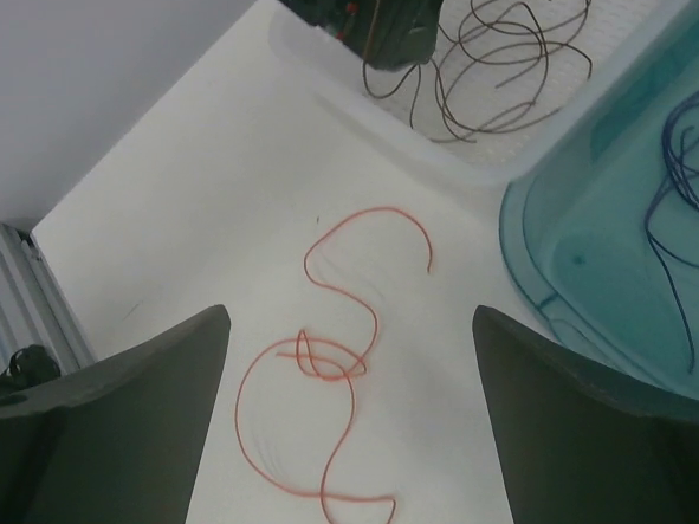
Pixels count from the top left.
<question>Which is closer: the spot at x=192, y=28, the spot at x=396, y=444?</question>
<answer>the spot at x=396, y=444</answer>
<question>The spot at x=192, y=28 to the spot at x=446, y=422, how far (m)?</question>
<answer>approximately 0.57 m</answer>
<question>What distance is the spot at x=457, y=141 from the camera at (m)?</question>
<answer>approximately 0.42 m</answer>
